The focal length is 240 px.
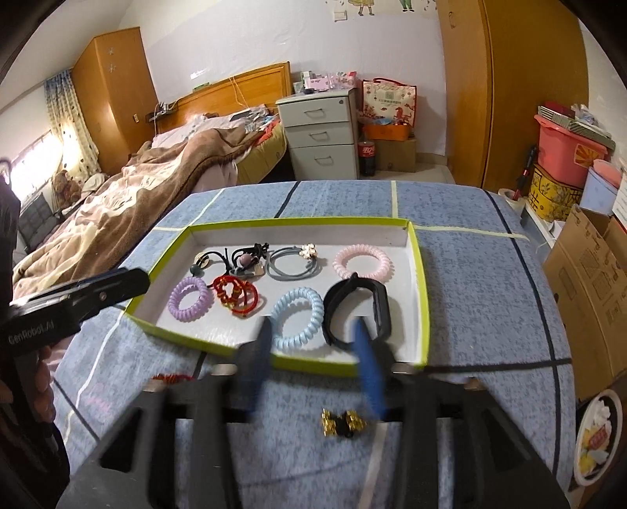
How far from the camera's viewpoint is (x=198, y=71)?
138.2 cm

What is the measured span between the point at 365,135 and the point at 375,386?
1.54 m

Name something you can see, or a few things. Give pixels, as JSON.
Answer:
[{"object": "small dish", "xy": [596, 435]}, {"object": "purple coil tie", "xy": [188, 300]}, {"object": "pink coil tie", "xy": [363, 262]}, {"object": "red braided bracelet", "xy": [237, 298]}, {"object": "blue coil tie", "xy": [298, 325]}, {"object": "black band", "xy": [357, 309]}]

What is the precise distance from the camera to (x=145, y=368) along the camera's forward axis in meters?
0.18

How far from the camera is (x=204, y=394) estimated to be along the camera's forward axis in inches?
2.45

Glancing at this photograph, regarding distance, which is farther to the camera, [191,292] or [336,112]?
[336,112]

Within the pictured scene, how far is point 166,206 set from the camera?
2.074 ft

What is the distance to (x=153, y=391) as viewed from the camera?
0.06 m

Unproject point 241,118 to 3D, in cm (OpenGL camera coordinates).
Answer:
(-45.2, 93.5, -131.0)

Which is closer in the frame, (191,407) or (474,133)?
(191,407)

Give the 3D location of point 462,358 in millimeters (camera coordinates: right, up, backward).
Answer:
(114, -72, -147)

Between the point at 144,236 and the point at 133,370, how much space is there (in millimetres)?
516

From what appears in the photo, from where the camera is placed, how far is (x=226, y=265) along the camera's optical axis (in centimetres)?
25.7

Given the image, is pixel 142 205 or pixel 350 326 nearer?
pixel 350 326

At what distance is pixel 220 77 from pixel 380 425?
7.200 ft

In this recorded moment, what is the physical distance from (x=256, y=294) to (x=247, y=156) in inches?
38.84

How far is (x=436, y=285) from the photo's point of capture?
20.0 centimetres

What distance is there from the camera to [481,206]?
26.9cm
